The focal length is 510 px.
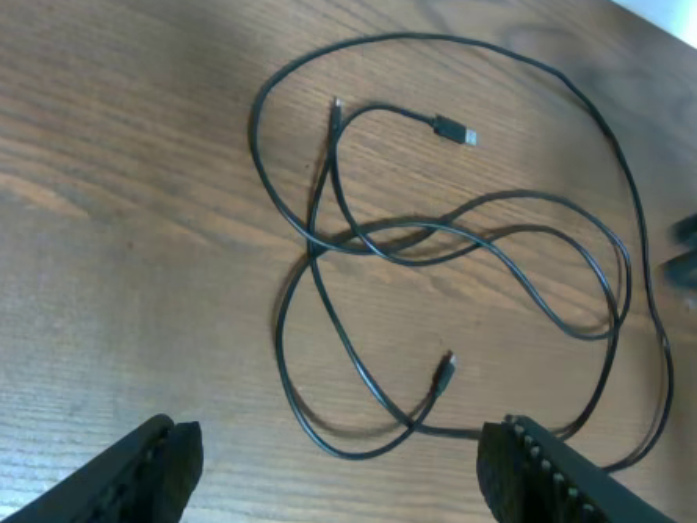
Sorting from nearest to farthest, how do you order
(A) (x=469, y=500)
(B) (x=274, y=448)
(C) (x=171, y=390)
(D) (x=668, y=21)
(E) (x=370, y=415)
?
(C) (x=171, y=390), (B) (x=274, y=448), (E) (x=370, y=415), (A) (x=469, y=500), (D) (x=668, y=21)

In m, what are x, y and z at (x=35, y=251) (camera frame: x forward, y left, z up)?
(0.285, 0.178, 0.006)

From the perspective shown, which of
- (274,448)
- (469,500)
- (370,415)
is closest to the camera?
(274,448)

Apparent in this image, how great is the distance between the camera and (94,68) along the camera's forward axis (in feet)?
1.027

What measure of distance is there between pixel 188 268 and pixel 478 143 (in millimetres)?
264

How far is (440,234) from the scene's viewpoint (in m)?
0.406

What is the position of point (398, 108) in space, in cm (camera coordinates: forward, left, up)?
(40.4, -4.0, 12.1)

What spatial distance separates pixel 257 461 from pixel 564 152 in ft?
1.250

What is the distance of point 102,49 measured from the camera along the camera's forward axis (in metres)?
0.317

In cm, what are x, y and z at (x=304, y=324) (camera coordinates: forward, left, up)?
(34.7, 3.0, -4.3)

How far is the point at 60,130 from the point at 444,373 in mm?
306

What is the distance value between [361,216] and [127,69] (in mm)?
183

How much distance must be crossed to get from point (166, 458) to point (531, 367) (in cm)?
38.7

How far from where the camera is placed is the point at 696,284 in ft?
1.036

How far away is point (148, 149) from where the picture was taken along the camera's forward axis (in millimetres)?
320

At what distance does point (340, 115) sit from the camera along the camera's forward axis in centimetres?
38.3

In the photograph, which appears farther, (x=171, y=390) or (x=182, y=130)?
(x=182, y=130)

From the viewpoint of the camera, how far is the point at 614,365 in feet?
1.530

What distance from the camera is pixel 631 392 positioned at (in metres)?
0.471

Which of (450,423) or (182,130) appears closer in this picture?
(182,130)

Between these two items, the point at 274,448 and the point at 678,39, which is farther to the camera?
the point at 678,39

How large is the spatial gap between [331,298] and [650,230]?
361 millimetres

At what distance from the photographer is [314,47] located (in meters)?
0.381
